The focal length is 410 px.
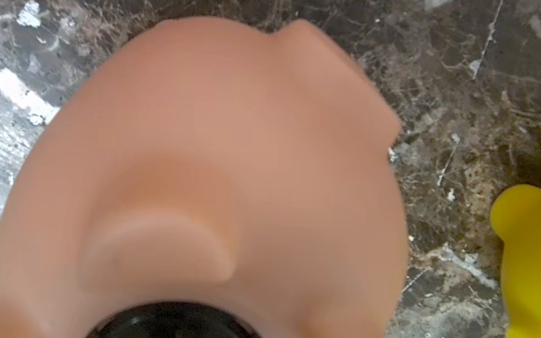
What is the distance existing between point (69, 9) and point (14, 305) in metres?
0.107

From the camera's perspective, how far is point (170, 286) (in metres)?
0.075

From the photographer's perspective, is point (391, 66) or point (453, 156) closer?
point (391, 66)

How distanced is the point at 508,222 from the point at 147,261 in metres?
0.203

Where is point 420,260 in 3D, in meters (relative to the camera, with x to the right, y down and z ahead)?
(0.071, 0.041, 0.235)

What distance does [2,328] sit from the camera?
8.0 centimetres

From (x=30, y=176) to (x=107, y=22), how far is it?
0.085m

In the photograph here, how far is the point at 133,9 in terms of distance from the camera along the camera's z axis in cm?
14.8

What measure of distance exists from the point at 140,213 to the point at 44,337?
4.0cm

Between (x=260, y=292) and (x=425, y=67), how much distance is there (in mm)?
148

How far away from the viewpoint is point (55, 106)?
5.92 inches

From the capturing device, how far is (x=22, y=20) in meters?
0.136

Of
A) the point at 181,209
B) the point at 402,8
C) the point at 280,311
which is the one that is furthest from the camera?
the point at 402,8

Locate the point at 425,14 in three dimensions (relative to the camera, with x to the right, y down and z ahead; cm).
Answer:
(6.4, -6.3, 18.9)

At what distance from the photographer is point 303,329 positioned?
0.296 feet

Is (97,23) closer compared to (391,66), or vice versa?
(97,23)

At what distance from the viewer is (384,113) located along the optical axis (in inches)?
4.13

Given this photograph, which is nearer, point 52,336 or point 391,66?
point 52,336

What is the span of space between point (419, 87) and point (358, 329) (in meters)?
0.136

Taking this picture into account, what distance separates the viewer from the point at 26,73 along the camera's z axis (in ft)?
0.468

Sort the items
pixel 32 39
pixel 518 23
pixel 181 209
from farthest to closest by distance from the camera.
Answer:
pixel 518 23
pixel 32 39
pixel 181 209

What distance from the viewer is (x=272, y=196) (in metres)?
0.081

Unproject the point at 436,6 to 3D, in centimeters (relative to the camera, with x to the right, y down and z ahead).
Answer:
(6.8, -6.6, 18.9)
